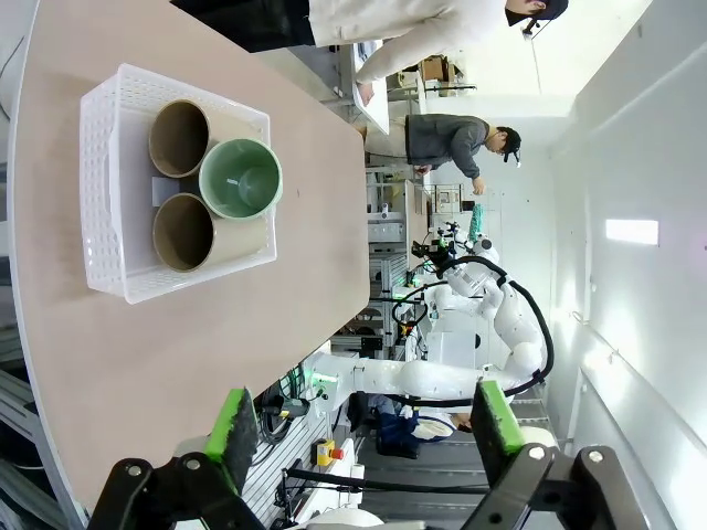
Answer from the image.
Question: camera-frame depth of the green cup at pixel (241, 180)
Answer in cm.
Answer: Around 44.5 cm.

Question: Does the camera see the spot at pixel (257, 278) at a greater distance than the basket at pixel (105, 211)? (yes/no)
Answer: yes

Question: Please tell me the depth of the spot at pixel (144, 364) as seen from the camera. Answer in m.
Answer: The depth is 0.401 m.

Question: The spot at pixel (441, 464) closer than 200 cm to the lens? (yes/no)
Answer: no

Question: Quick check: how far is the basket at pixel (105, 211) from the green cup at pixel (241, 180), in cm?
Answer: Around 17.7 cm, point to point.

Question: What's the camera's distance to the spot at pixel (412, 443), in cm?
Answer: Estimated at 315.6 cm.

